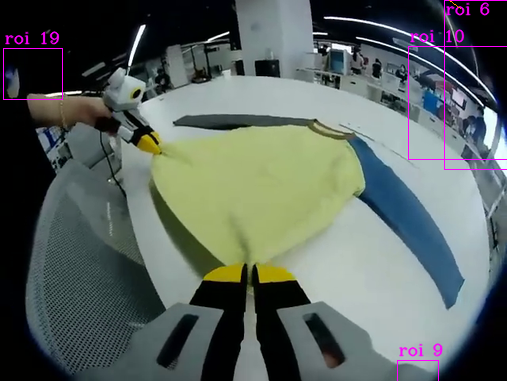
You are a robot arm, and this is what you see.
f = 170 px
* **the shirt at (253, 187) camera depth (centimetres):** 25.4
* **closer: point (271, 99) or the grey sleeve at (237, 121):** grey sleeve at (237, 121)
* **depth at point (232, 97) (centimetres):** 70.5
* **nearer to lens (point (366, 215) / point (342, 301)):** point (342, 301)
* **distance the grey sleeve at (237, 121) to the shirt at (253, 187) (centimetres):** 29.2
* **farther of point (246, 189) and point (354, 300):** point (246, 189)
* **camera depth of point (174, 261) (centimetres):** 18.9
